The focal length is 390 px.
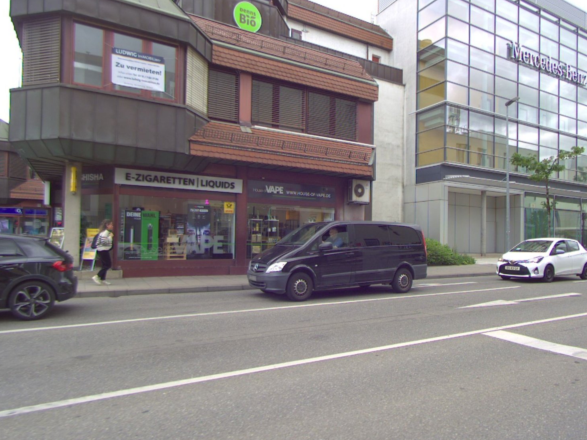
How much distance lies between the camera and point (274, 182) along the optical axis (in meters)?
14.6

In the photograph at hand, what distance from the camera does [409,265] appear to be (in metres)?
10.9

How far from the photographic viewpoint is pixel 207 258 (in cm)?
1333

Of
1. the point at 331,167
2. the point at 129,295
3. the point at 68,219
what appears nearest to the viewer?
the point at 129,295

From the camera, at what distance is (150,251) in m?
12.6

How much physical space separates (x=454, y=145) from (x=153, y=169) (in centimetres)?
2106

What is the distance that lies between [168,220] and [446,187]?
1666cm

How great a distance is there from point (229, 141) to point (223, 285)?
14.8ft

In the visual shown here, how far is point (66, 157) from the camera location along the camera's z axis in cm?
1143

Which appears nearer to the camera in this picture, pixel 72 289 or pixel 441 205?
pixel 72 289

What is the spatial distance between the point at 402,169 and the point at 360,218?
10416 mm

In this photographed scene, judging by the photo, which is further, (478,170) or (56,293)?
(478,170)

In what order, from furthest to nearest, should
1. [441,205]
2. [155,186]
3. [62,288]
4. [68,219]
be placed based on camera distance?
[441,205], [155,186], [68,219], [62,288]

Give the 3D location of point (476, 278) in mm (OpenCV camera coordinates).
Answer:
(6413, 1980, 13577)

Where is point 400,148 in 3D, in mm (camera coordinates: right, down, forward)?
(6990, -4486, 25462)

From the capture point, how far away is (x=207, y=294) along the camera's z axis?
9651 mm

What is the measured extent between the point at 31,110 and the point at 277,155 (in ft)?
22.7

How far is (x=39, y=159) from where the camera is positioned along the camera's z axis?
11.8m

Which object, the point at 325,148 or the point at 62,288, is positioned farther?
the point at 325,148

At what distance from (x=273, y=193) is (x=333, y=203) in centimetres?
261

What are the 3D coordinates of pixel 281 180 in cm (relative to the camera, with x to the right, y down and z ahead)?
(-44, -142, 1472)

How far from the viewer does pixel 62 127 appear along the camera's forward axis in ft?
33.9

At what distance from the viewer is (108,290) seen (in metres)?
9.56
